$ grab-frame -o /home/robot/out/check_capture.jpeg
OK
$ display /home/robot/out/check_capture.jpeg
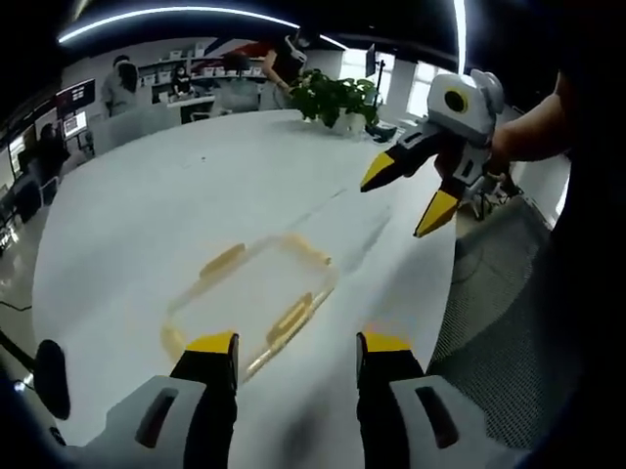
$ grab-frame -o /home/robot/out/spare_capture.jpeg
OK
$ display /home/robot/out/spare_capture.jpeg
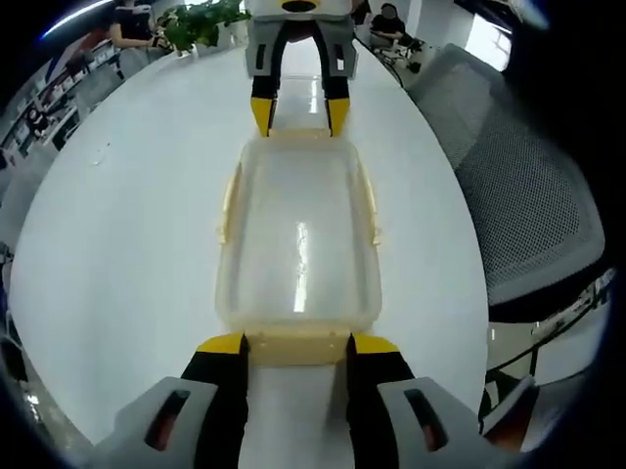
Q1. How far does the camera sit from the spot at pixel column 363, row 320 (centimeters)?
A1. 12.5 cm.

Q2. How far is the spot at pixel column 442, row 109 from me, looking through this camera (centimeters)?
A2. 26.4 cm.

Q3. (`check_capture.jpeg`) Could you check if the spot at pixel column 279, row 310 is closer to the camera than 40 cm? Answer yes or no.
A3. Yes.

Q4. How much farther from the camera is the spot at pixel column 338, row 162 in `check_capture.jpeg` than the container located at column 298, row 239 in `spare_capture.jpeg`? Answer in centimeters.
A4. 38.9 cm.

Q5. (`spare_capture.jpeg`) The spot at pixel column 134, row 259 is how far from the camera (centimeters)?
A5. 14.8 cm.

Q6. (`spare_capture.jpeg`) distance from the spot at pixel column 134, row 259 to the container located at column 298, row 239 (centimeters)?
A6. 16.2 cm.

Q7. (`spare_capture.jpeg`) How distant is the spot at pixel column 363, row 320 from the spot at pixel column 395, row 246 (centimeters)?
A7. 7.0 cm.

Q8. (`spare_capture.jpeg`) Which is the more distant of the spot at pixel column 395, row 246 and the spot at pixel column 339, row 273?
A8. The spot at pixel column 395, row 246.

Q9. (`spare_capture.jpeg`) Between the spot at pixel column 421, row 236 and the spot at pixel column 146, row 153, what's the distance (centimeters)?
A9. 35.5 cm.

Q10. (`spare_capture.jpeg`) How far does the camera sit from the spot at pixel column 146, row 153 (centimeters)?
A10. 21.1 cm.

